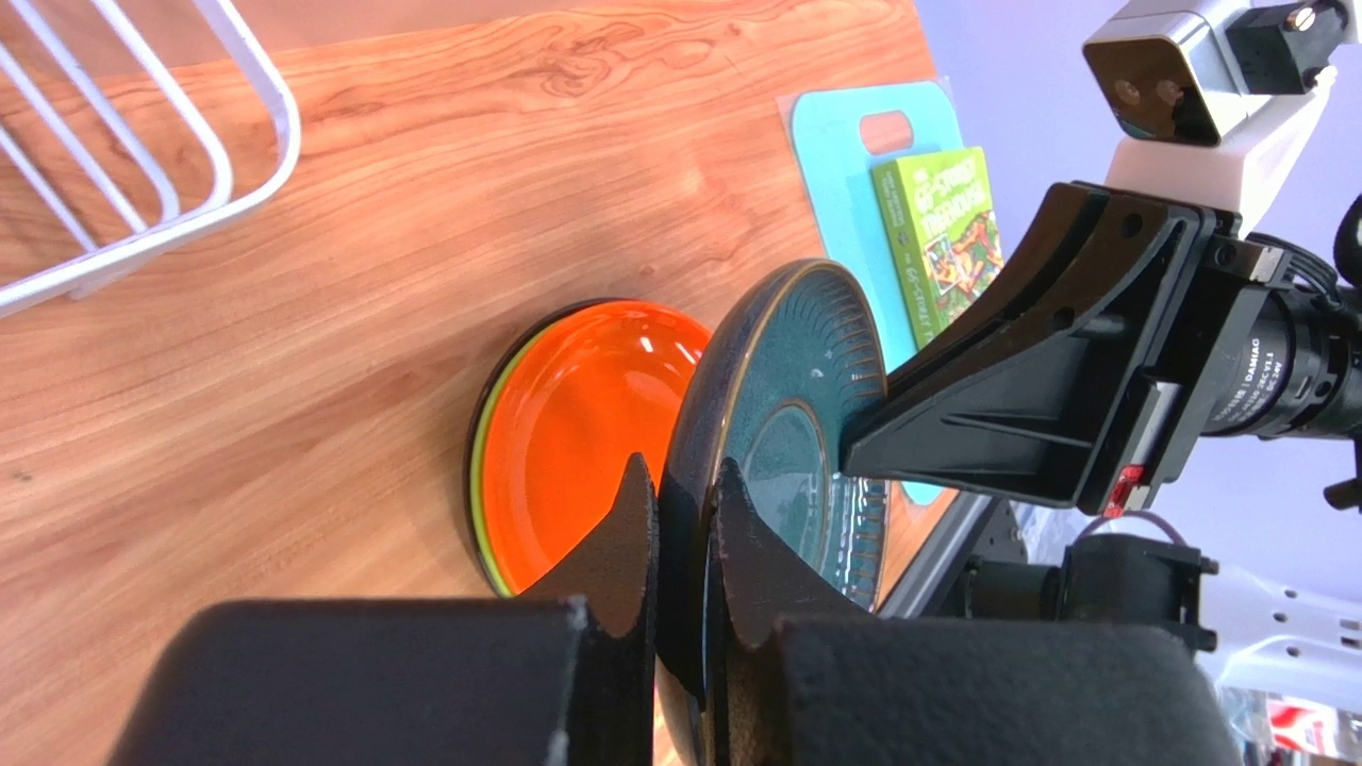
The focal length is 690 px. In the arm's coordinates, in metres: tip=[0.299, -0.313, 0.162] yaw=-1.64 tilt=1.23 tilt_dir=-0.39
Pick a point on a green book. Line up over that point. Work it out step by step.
Green book: pixel (933, 193)
Spot straight below the gripper: (418, 506)
Error right in the picture ≈ 0.347 m
Error up in the picture ≈ 0.250 m
Picture right, in the arm's axes = (cos(yaw), sin(yaw)) = (cos(-1.64), sin(-1.64)) = (-0.069, -0.998)
Picture up, in the arm's axes = (-sin(yaw), cos(yaw)) = (0.998, -0.069)
Move = error right · picture right + error up · picture up = 0.347 · (-0.069, -0.998) + 0.250 · (0.998, -0.069) = (0.226, -0.364) m
New position = tip + move = (0.299, -0.313) + (0.226, -0.364) = (0.525, -0.677) m
Distance to move = √(0.226² + (-0.364)²) = 0.428 m
Lined up already (within 0.02 m)? 0.428 ≥ 0.02, so no
